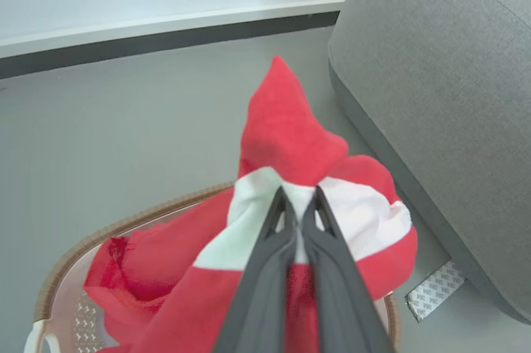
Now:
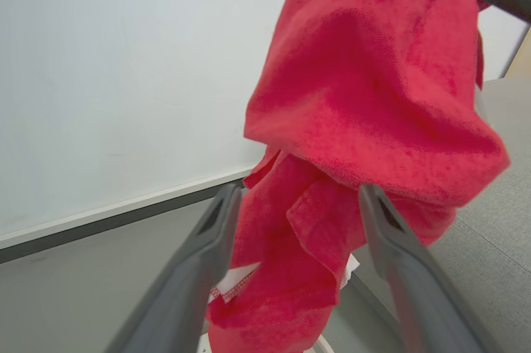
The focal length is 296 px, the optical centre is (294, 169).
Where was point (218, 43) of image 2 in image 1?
out of view
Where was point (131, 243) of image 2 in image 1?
[112, 82]
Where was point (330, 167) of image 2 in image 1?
moved
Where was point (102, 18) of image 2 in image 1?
out of view
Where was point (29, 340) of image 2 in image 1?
out of view
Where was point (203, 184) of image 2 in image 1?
[206, 16]
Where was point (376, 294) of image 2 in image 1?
[419, 180]
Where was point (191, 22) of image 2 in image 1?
out of view
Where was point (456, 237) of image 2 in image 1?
out of view
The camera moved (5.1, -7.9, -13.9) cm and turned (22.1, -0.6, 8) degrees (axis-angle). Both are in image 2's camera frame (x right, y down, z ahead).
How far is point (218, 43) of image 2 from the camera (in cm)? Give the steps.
In image 1: out of view, so can't triangulate
Depth by eye ≈ 62.1 cm
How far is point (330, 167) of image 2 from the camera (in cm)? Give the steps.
In image 1: it moved, so can't triangulate
Depth by eye ≈ 11.6 cm
